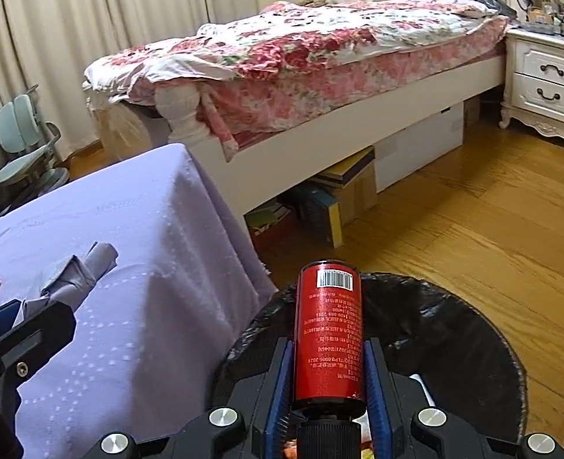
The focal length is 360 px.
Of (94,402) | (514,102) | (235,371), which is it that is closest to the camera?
(94,402)

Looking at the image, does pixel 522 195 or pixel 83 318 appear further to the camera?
pixel 522 195

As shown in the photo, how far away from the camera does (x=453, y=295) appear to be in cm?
30.9

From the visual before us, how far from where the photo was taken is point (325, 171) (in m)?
1.06

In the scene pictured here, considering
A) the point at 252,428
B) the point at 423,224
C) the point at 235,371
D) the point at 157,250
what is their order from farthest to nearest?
1. the point at 423,224
2. the point at 235,371
3. the point at 157,250
4. the point at 252,428

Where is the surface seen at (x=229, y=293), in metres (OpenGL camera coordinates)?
(-0.063, -0.075, -0.421)

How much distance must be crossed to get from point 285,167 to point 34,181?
7.637ft

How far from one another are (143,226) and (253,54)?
613 mm

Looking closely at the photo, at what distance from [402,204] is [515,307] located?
0.56 meters

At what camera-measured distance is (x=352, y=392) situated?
9.5 centimetres

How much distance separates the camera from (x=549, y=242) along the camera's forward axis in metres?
0.92

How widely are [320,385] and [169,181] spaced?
296 millimetres

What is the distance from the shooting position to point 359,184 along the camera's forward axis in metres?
1.13

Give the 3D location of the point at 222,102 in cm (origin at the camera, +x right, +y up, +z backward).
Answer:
(-13.2, 27.2, -73.2)

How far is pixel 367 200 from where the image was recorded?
1.19 metres

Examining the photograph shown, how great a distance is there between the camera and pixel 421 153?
1.34 metres

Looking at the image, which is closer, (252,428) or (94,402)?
(252,428)

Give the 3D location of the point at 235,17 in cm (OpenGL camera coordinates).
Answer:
(-48.6, 196.9, -291.3)

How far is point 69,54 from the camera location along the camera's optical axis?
2.22 metres

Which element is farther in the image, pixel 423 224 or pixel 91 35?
pixel 91 35

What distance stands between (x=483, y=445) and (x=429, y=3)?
1.79m

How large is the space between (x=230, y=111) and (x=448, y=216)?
0.80m

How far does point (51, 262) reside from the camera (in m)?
0.29
